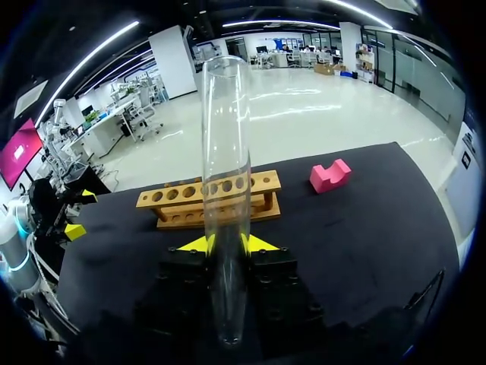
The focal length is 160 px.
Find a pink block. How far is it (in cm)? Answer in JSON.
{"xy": [324, 179], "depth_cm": 26.1}
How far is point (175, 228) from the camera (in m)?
0.288
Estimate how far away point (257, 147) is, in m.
1.788
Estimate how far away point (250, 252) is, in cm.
8.4
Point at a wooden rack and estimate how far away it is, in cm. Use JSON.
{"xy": [178, 214], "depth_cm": 30.0}
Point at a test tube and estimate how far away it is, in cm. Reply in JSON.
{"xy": [226, 185], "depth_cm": 8.9}
